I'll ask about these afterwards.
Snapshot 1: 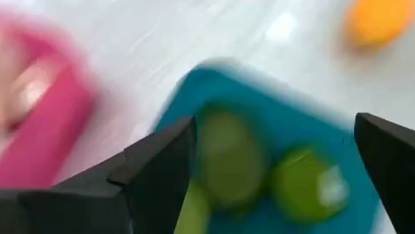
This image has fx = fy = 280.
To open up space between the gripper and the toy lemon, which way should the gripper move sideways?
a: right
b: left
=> b
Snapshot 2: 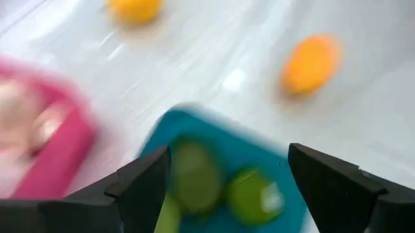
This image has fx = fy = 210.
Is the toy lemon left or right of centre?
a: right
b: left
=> a
